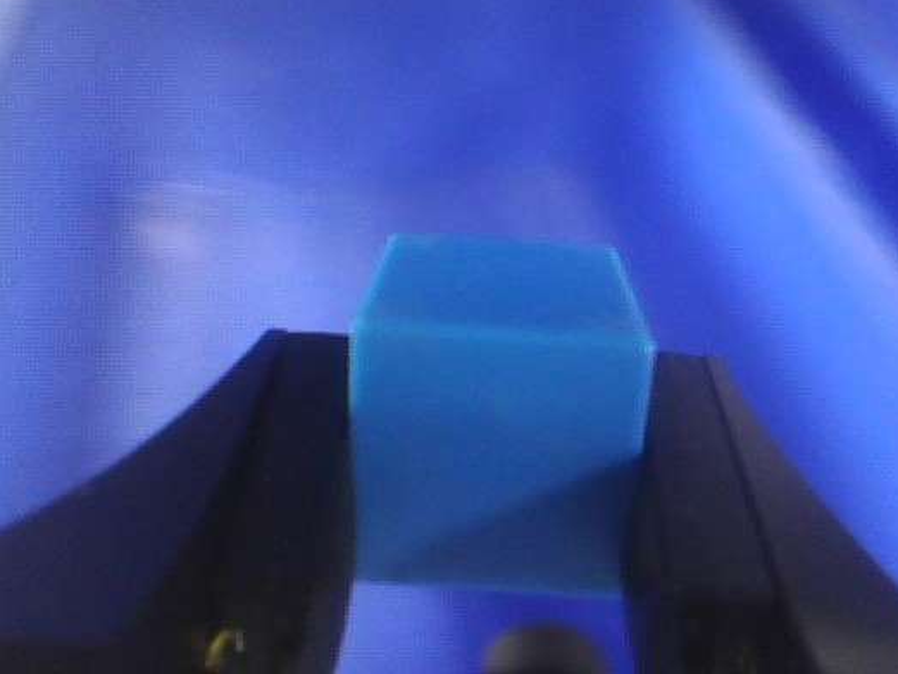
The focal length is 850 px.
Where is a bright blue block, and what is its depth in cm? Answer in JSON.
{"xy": [504, 354], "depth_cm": 9.3}
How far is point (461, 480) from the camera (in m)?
0.098
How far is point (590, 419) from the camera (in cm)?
9.4
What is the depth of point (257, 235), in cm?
51.6
